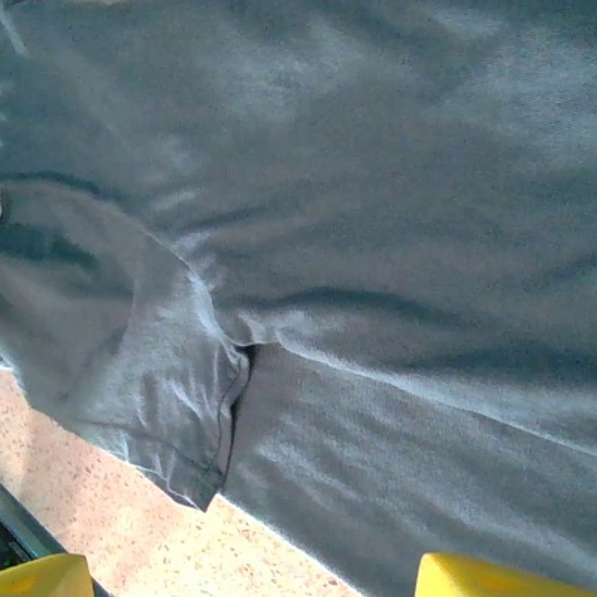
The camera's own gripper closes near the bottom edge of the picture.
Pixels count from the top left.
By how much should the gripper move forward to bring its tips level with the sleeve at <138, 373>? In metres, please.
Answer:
about 0.23 m
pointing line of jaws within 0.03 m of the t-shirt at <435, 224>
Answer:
no
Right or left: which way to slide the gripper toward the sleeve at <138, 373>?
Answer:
left
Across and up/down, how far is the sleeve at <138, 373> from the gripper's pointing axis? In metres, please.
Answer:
left by 0.06 m, down by 0.08 m
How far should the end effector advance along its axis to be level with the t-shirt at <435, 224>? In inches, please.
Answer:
about 5 in
